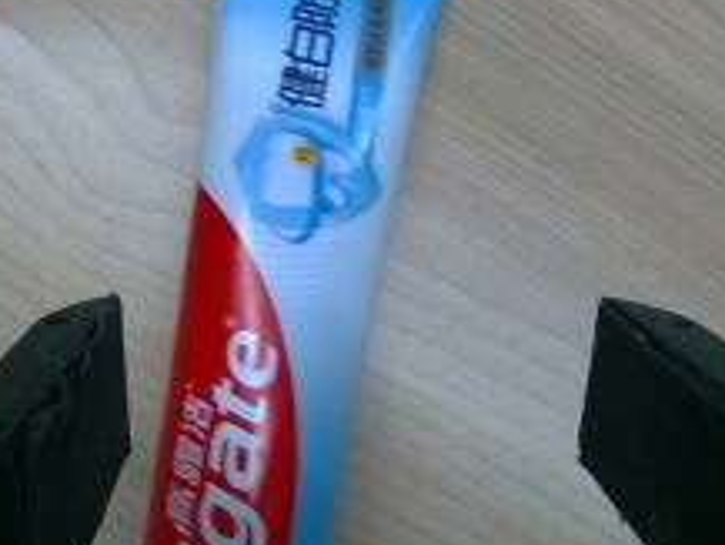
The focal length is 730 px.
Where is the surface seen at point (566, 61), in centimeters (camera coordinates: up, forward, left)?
(5.4, 19.6, -5.2)

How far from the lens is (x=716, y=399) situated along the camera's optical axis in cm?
7.8

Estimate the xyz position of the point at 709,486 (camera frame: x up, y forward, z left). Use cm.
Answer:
(-2.2, 7.7, -3.5)

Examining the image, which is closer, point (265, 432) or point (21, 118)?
point (265, 432)

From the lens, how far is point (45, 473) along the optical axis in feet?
0.225

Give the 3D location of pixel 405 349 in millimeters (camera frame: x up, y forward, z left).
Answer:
(-19, 180, -10)

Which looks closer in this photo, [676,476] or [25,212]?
[676,476]

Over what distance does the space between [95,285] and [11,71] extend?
0.187 ft

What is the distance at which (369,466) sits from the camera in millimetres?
174

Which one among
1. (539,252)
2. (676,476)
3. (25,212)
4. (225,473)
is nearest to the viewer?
(676,476)

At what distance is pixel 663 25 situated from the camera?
201 mm

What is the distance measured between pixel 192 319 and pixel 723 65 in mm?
155

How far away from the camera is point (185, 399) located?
0.141 meters

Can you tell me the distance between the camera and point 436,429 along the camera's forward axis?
0.585 ft

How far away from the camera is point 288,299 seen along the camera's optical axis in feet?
0.482

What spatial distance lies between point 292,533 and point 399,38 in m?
0.113

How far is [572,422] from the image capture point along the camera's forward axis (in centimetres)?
18.4

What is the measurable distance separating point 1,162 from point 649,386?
15.0 centimetres

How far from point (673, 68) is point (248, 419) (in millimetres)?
145

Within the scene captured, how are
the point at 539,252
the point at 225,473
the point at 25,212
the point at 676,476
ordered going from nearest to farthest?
the point at 676,476, the point at 225,473, the point at 25,212, the point at 539,252

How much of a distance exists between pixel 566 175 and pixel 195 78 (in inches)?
3.81

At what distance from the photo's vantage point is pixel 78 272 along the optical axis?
16.8 centimetres

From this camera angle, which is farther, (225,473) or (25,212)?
(25,212)
